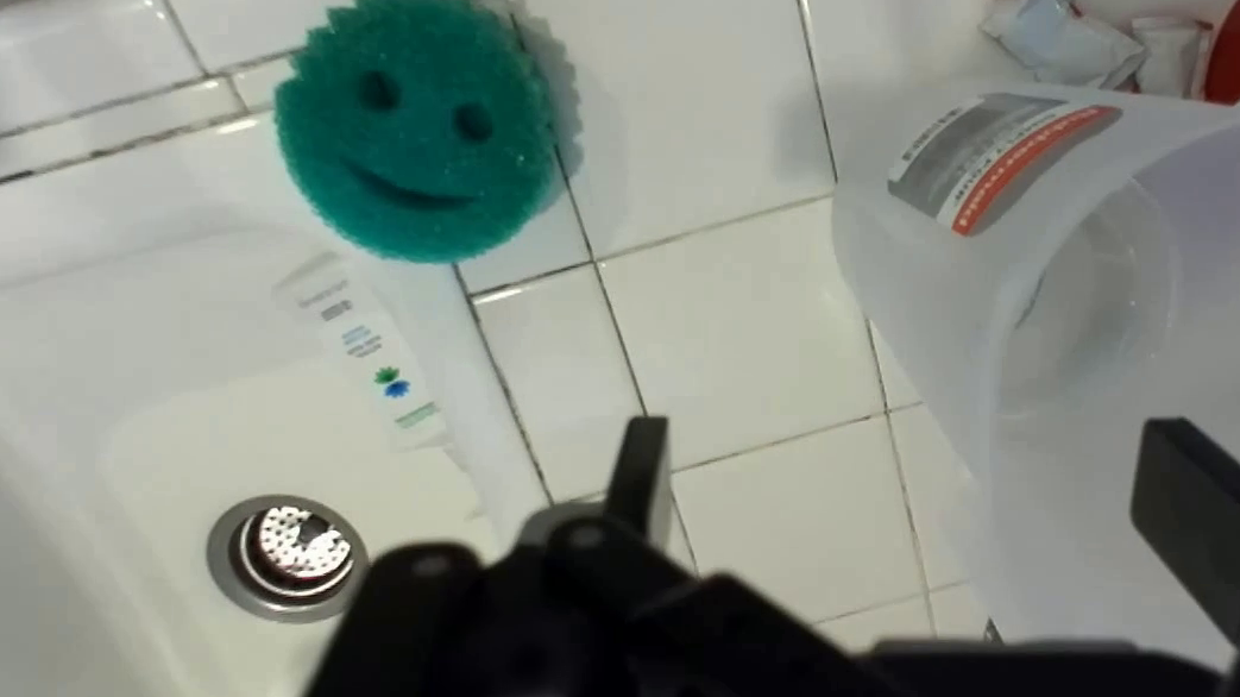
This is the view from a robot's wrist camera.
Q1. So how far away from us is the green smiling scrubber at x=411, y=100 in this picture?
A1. roughly 31.0cm

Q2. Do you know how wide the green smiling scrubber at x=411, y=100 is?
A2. roughly 9.4cm

